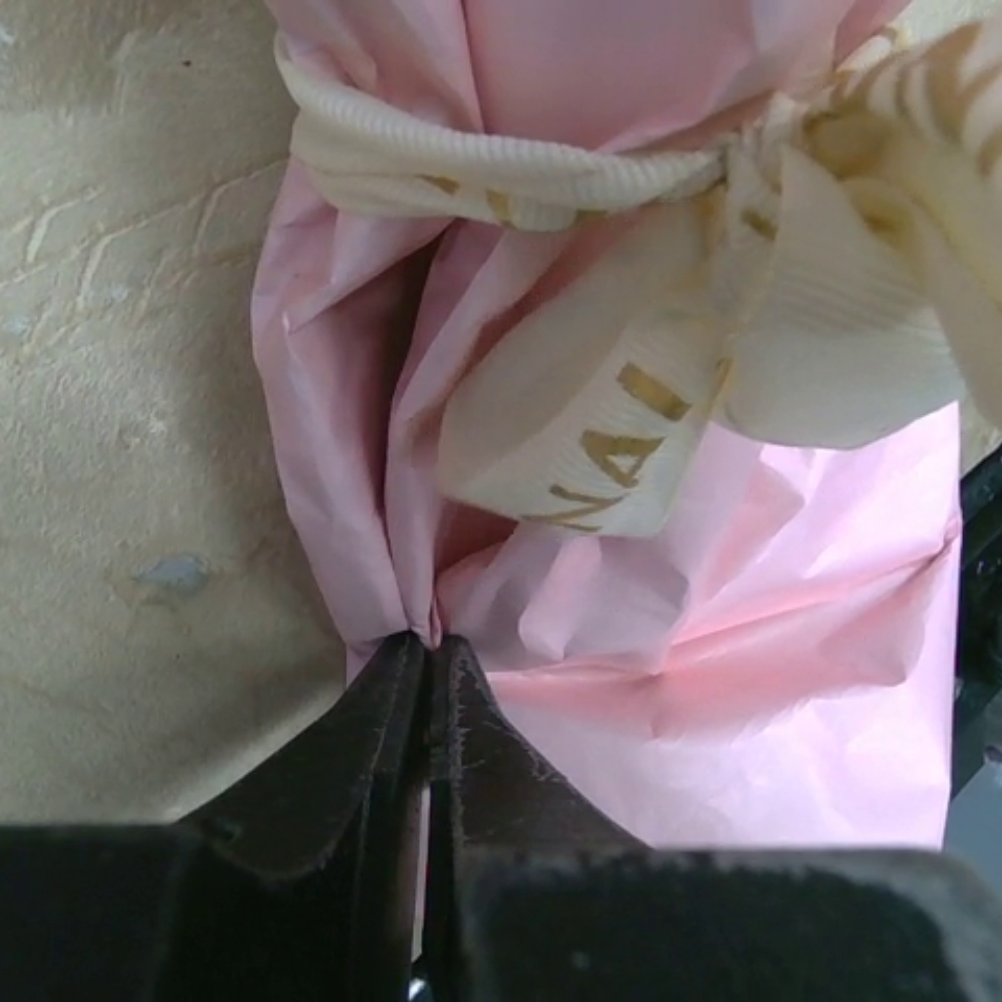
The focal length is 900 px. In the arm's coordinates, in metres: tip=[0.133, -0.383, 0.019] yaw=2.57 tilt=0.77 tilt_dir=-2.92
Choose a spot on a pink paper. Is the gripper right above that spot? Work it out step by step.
Pink paper: at (719, 656)
Going straight down, the gripper lands at: (395, 630)
Gap right in the picture ≈ 0.047 m
Gap up in the picture ≈ -0.004 m
Picture right, in the arm's axes = (cos(yaw), sin(yaw)) = (cos(2.57), sin(2.57)) = (-0.841, 0.541)
Picture up, in the arm's axes = (-sin(yaw), cos(yaw)) = (-0.541, -0.841)
Move = gap right × picture right + gap up × picture up = 0.047 × (-0.841, 0.541) + (-0.004) × (-0.541, -0.841) = (-0.037, 0.029) m
Goal = tip + move = (0.133, -0.383) + (-0.037, 0.029) = (0.096, -0.354) m
Length of the move = √((-0.037)² + 0.029²) = 0.047 m
Lined up (within 0.02 m)? 0.047 ≥ 0.02, so no
